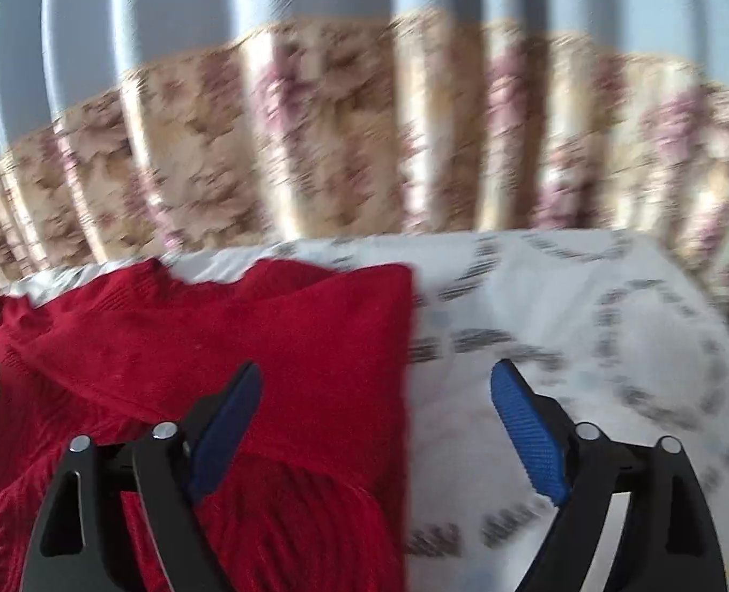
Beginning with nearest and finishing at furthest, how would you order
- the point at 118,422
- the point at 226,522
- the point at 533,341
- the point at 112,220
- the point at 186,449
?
the point at 186,449 → the point at 226,522 → the point at 118,422 → the point at 533,341 → the point at 112,220

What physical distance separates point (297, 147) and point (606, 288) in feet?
1.32

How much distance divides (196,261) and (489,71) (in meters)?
0.44

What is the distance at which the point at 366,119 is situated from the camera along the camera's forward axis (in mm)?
489

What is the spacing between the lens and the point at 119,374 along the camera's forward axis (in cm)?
17.4

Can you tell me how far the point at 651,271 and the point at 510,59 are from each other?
310 mm

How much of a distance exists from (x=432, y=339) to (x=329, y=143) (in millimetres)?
345

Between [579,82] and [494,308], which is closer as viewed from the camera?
[494,308]

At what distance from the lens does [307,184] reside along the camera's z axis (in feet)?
1.45

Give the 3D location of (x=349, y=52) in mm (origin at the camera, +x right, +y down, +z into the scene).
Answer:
(-25, -370, 406)

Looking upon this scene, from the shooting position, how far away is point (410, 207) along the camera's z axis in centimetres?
47.6

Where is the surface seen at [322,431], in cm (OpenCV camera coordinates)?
(-2.1, 6.8, 15.5)

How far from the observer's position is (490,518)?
134 mm

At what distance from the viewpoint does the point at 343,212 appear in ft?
1.76

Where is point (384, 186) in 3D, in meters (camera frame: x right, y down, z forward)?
(0.035, -0.195, 0.567)

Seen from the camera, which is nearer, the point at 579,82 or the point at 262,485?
the point at 262,485

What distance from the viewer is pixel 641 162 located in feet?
1.11

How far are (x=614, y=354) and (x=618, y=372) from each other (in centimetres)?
1.8

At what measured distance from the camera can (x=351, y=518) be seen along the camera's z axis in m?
0.12

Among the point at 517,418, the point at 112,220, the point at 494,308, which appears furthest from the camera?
the point at 112,220

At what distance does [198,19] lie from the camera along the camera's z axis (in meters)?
0.31

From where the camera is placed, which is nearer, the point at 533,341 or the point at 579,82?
the point at 533,341

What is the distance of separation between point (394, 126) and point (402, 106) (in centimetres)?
9.9
